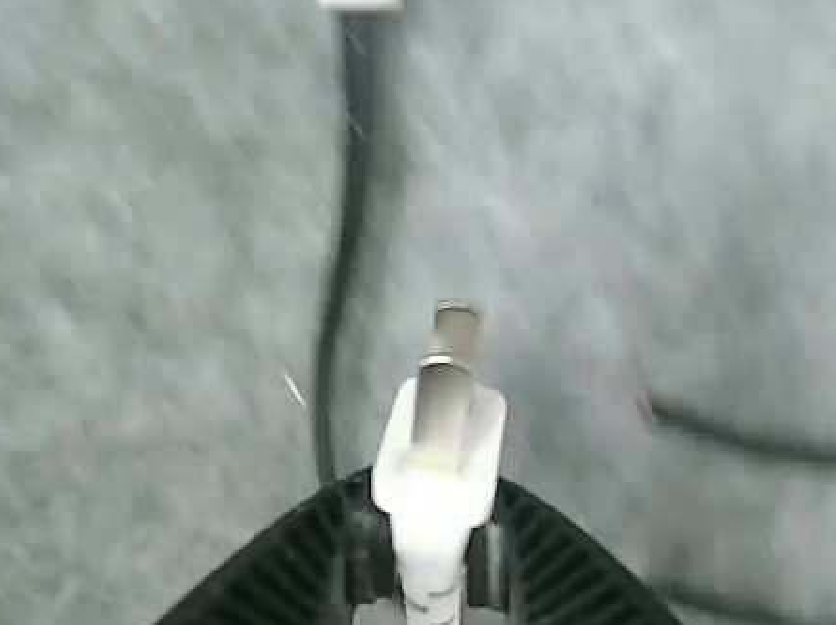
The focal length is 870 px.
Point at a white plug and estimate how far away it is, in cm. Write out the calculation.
Position in the image: (440, 446)
Opposite edges: (375, 463), (493, 493)
Span in pixels = sqrt((493 - 375)^2 + (493 - 463)^2) = 122 px
Physical span ≈ 1.7 cm
Distance from the camera = focal length * physical span / span in pixels = 870 * 1.7 / 122 = 12.1 cm
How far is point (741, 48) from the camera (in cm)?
13.9
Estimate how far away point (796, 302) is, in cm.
16.3
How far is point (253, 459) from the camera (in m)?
0.16
